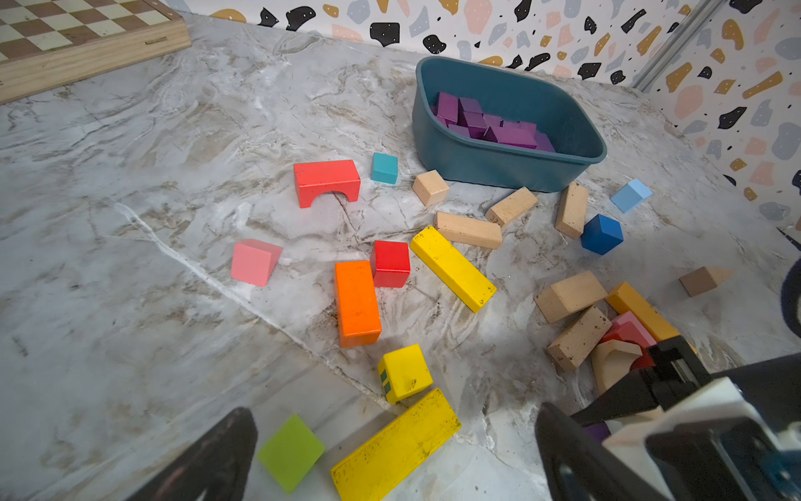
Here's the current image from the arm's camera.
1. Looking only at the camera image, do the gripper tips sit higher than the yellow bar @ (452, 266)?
no
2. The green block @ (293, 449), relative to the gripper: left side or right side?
left
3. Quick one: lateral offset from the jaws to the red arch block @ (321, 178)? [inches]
left by 2.7 inches
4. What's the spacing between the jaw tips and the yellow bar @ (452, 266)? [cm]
18.0 centimeters
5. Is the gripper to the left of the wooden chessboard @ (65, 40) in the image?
no
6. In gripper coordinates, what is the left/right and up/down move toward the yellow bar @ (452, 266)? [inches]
right by 2.0 inches, then down by 1.5 inches
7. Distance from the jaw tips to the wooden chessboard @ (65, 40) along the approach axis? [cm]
27.5 centimeters
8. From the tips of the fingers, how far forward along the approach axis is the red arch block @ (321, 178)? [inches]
7.9 inches
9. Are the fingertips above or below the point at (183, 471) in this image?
above
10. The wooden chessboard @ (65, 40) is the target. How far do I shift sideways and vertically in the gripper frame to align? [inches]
left by 12.8 inches, then up by 5.6 inches
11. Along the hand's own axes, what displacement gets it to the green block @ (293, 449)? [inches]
left by 2.5 inches, then down by 3.5 inches, then forward by 1.7 inches
